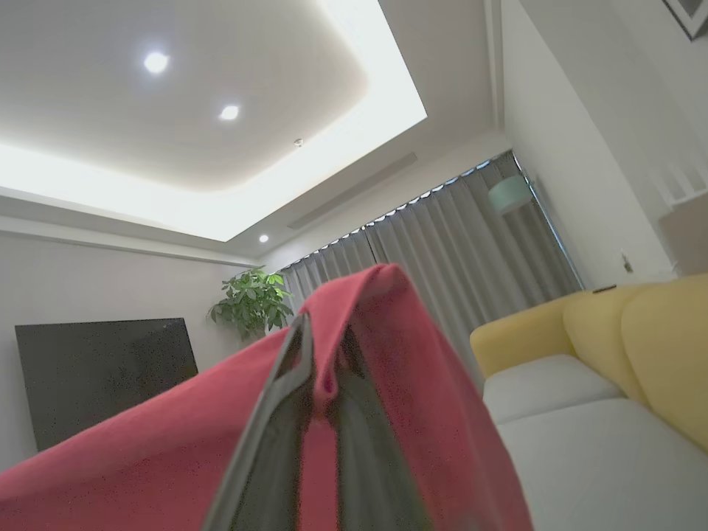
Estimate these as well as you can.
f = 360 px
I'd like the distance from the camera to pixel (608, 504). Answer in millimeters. 692 mm
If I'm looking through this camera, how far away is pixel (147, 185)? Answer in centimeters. 279.3 cm
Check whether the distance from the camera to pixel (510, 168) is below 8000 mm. yes
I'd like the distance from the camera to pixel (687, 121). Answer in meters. 1.496 m
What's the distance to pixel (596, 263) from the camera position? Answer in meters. 2.505 m
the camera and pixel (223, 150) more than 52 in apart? yes
